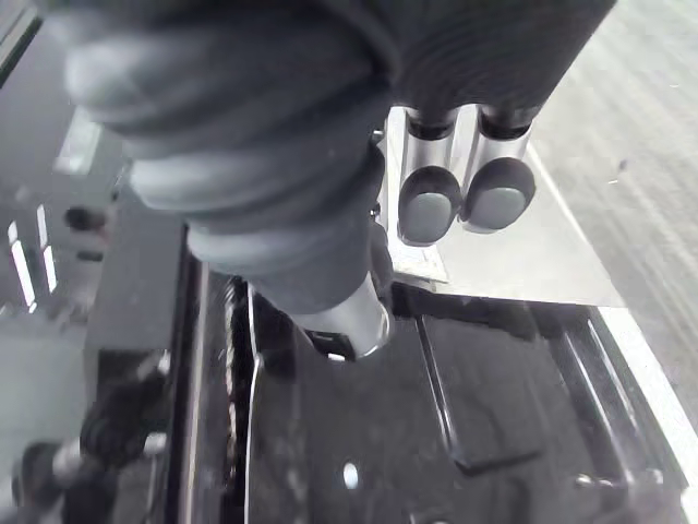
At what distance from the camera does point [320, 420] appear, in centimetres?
14.6
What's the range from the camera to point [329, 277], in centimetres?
6.8
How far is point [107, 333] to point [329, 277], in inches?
5.6
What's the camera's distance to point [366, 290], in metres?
0.079
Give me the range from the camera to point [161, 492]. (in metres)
0.122
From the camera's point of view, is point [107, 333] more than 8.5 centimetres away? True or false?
true
